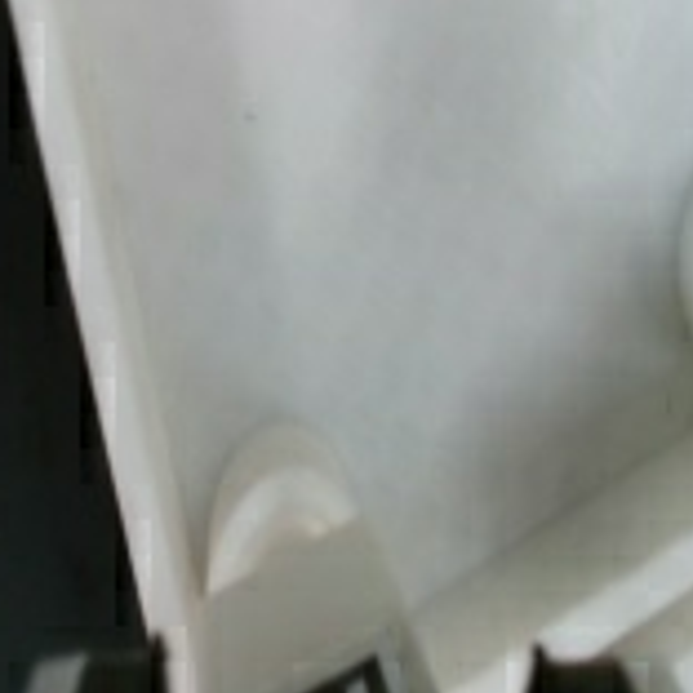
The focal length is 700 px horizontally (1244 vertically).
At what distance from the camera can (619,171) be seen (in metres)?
0.17

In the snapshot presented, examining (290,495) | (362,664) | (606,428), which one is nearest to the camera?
(362,664)

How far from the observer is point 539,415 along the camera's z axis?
6.61 inches

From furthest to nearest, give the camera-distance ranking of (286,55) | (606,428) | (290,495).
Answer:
(606,428) > (286,55) > (290,495)

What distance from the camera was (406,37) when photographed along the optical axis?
0.15 m

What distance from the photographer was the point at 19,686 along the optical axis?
0.15 metres

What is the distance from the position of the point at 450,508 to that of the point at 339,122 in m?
0.06

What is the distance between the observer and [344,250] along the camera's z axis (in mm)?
157

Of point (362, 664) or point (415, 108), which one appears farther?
point (415, 108)

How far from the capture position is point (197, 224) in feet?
0.49

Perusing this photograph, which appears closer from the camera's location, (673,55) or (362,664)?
(362,664)

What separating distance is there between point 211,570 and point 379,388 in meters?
0.05

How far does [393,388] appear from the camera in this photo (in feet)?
0.53

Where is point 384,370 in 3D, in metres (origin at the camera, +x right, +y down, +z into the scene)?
(0.009, 0.003, 0.160)

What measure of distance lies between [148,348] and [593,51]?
10.6cm

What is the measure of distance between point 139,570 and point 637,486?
116 millimetres

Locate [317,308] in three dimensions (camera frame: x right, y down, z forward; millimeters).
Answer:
(-6, -5, 157)

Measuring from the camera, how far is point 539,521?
0.17m

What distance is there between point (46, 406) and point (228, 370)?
40 millimetres

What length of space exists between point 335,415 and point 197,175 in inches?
1.69

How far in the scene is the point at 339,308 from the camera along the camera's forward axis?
0.517 ft

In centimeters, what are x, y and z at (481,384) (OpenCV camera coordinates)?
(3.1, 0.5, 16.5)

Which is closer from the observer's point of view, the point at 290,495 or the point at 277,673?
the point at 277,673
